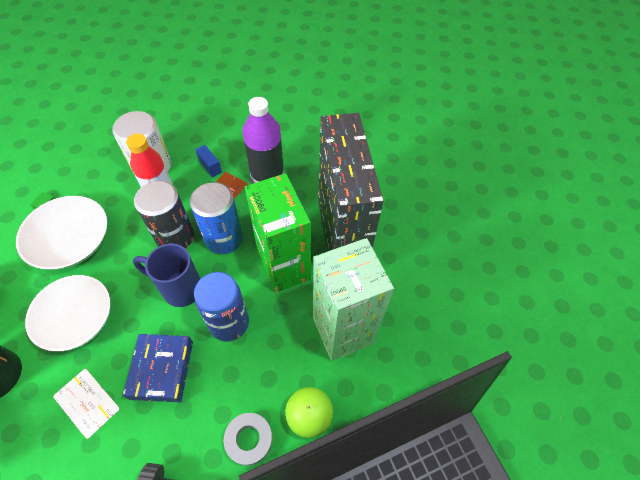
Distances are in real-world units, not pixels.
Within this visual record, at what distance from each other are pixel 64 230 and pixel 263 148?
38.2 centimetres

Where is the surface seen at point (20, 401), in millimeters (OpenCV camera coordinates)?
(-429, 231, 645)

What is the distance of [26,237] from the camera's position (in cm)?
75.2

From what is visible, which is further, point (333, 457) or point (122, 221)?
point (122, 221)

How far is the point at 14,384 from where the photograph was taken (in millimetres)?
654

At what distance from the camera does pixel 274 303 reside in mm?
730

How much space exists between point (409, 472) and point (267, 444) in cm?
19.2

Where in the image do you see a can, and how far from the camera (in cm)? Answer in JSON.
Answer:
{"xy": [164, 214], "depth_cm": 67.8}

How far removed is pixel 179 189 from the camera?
84.6cm

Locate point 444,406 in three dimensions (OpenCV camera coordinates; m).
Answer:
(0.148, 0.198, 0.534)

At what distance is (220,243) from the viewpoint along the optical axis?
2.426 feet

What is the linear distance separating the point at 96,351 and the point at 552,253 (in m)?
0.768

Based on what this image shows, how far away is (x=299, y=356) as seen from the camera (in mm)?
686

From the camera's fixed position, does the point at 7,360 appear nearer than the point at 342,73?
Yes

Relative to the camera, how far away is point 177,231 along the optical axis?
727 mm

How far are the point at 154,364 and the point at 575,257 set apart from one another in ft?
2.339

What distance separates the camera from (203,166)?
875mm

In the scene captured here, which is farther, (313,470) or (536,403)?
(536,403)
